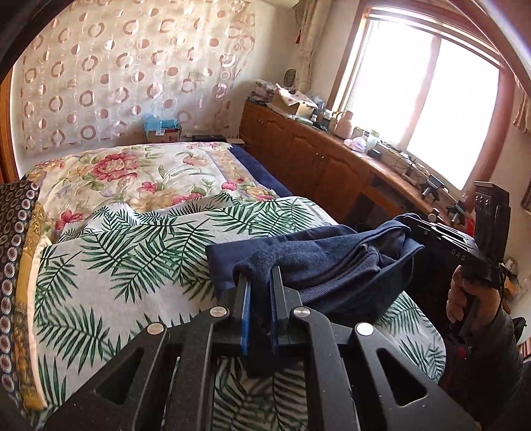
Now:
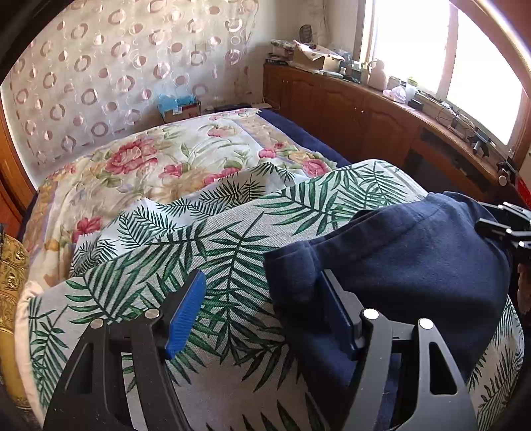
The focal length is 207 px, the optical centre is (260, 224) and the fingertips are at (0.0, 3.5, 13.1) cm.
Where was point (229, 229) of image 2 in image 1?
[188, 224]
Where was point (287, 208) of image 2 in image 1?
[223, 218]
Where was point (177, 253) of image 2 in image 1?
[158, 231]
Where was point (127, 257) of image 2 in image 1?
[128, 229]
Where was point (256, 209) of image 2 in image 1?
[205, 216]
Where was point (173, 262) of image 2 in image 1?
[156, 235]
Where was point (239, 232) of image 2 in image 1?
[193, 226]
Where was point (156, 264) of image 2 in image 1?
[145, 234]
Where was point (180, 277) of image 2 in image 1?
[159, 242]
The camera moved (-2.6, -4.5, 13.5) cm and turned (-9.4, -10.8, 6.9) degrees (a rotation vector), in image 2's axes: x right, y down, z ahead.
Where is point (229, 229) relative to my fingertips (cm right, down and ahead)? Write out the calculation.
In image 1: (188, 224)
Lens distortion: small
With the camera's turn undone = (188, 224) rotated by (9.4, 10.8, -6.9) degrees = (227, 197)
Parallax in y = 197 - 229 = -32 px
Pixels from centre = 197 - 224 = -27 px
Depth = (focal length · move down - pixels from centre · move ahead) / parallax = (207 · (-4.5) - (-27) · 13.5) / (-32) = (-931.5 - (-364.5)) / (-32) = -567 / (-32) = 17.7 cm
Right of the camera = (x - centre x) · depth / focal length = (229 - 260) · 17.7 / 207 = -2.7 cm
Down from the camera = (y - centre y) · depth / focal length = (229 - 224) · 17.7 / 207 = 0.4 cm
Offset = (right, down, depth) - fingertips = (-2.7, 0.4, 17.7) - (0.0, 3.5, 13.1) = (-2.7, -3.1, 4.6) cm
Between the fingers? no
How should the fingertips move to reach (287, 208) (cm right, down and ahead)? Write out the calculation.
In image 1: (223, 218)
Lens distortion: small
With the camera's turn undone = (223, 218) rotated by (9.4, 10.8, -6.9) degrees = (260, 186)
Parallax in x = 260 - 287 = -27 px
Pixels from centre = 260 - 260 = 0 px
Depth = (focal length · move right - pixels from centre · move ahead) / parallax = (207 · (-2.6) - 0 · 13.5) / (-27) = (-538.2 - 0) / (-27) = -538.2 / (-27) = 19.9 cm
Right of the camera = (x - centre x) · depth / focal length = (287 - 260) · 19.9 / 207 = 2.6 cm
Down from the camera = (y - centre y) · depth / focal length = (208 - 224) · 19.9 / 207 = -1.5 cm
Offset = (right, down, depth) - fingertips = (2.6, -1.5, 19.9) - (0.0, 3.5, 13.1) = (2.6, -5.0, 6.8) cm
Between the fingers? no
